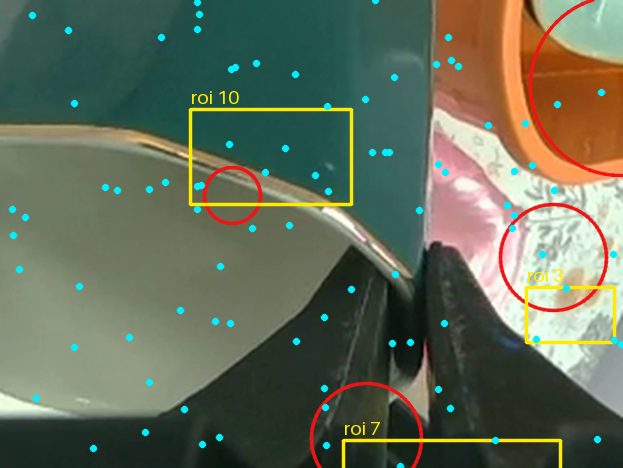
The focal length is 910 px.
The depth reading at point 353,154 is 135 mm.
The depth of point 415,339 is 137 mm.
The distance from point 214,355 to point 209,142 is 70 mm.
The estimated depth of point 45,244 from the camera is 172 mm.
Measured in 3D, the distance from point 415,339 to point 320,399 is 53 mm.
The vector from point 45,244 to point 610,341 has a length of 733 mm.
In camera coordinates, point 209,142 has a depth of 123 mm.
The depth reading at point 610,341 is 822 mm.
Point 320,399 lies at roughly 86 mm from the camera.
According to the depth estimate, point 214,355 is 183 mm from the camera.
